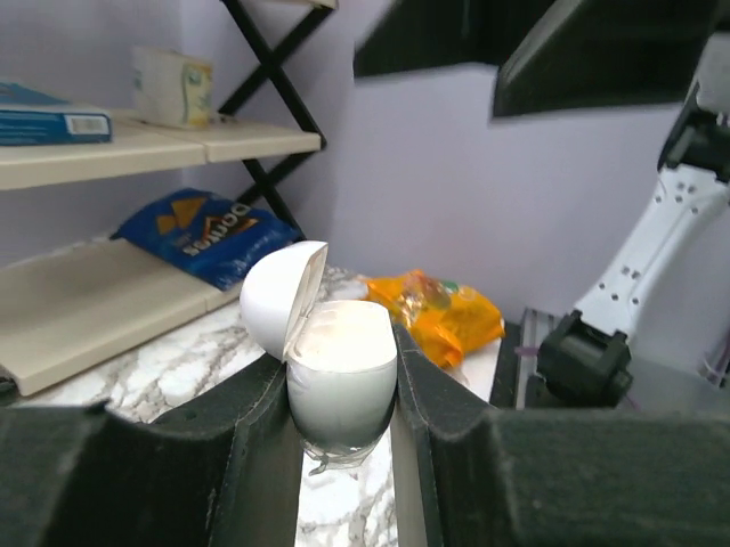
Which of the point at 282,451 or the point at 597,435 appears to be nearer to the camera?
the point at 597,435

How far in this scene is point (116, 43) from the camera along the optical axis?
0.723 metres

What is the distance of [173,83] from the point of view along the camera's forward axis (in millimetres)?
597

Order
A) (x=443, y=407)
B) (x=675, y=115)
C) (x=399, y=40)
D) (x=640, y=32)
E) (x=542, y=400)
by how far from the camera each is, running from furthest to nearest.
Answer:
(x=675, y=115) > (x=542, y=400) > (x=399, y=40) > (x=640, y=32) > (x=443, y=407)

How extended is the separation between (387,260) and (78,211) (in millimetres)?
526

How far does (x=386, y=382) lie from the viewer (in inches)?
4.03

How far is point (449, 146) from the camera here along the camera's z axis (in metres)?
0.729

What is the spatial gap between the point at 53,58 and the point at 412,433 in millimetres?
825

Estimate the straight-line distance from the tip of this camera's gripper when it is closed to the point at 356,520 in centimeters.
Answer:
30.6

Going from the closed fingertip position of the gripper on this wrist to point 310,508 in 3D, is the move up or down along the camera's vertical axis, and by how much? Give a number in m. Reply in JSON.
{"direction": "down", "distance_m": 0.183}

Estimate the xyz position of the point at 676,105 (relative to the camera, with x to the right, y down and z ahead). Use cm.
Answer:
(11.5, -6.5, 16.5)

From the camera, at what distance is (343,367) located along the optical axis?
9.8 centimetres

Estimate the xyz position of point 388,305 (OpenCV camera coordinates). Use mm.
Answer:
(29, 38, 635)

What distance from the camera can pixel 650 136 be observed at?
63.2 centimetres

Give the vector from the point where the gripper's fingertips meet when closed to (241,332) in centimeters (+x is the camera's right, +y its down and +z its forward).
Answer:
(-16.5, 5.3, 45.4)

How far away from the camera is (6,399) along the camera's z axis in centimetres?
42.3

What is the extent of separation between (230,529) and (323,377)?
35 millimetres

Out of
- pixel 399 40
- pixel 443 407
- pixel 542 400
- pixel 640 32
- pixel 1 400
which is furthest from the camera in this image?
pixel 542 400

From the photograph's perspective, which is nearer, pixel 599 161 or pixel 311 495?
pixel 311 495

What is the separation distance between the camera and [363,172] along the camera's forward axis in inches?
31.34

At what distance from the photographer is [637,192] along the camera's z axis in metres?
0.664

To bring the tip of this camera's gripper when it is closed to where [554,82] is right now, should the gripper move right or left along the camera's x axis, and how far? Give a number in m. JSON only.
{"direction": "right", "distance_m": 0.070}

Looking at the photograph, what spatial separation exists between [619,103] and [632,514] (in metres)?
0.181

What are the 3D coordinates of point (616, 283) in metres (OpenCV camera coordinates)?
(0.250, 0.004, 0.447)

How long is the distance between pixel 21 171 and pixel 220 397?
39.5cm

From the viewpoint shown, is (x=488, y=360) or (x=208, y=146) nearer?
(x=208, y=146)

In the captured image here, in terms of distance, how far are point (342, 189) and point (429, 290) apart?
0.289 m
